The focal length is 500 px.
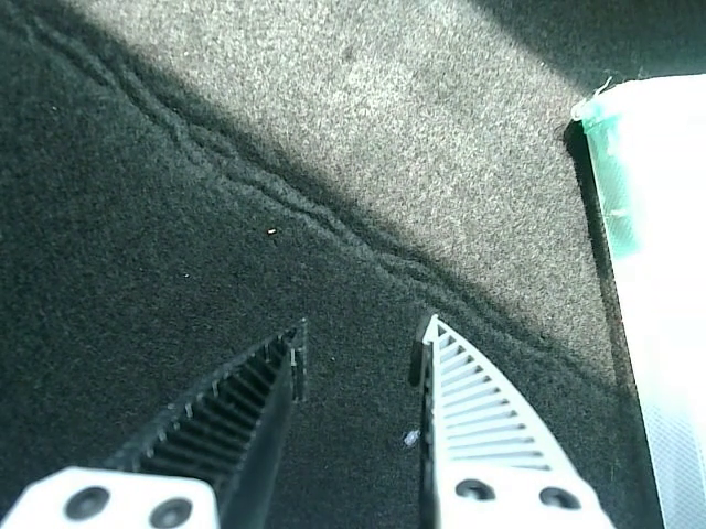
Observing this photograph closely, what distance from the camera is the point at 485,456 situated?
0.09m

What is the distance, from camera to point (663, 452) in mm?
194

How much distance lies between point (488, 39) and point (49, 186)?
0.18m

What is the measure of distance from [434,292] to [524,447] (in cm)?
10.9

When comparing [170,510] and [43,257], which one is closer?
[170,510]

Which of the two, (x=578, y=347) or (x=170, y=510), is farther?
(x=578, y=347)

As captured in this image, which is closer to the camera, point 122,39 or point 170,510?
point 170,510

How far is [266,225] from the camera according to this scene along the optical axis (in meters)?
0.19

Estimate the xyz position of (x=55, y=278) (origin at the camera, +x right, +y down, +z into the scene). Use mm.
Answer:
(-114, 1, 188)

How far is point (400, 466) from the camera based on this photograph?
0.623ft

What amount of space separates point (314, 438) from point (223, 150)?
0.12m

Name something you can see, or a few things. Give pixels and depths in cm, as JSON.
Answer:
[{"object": "dark cloth", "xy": [134, 254], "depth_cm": 19.0}]

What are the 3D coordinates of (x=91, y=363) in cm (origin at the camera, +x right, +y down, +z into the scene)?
(-9.9, 3.2, 18.6)

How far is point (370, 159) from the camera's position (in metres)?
0.20

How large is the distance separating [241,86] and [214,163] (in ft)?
0.11

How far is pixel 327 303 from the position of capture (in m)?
0.19

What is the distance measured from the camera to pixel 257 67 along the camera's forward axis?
0.20m

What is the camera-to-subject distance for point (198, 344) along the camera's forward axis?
18.8 cm
